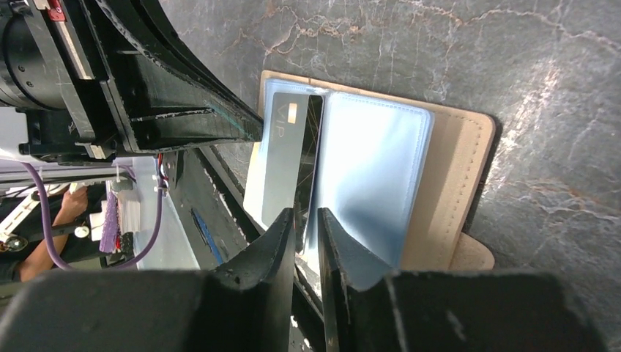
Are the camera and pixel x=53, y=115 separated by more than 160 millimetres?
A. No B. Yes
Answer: B
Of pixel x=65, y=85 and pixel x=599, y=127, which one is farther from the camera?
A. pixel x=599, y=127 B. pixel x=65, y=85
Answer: B
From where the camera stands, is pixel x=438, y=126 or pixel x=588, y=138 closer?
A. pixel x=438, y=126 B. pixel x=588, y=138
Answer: B
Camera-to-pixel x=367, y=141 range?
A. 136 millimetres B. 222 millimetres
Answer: A
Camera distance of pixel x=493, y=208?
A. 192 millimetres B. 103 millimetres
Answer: B
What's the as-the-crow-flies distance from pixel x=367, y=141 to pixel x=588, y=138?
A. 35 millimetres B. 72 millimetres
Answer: B
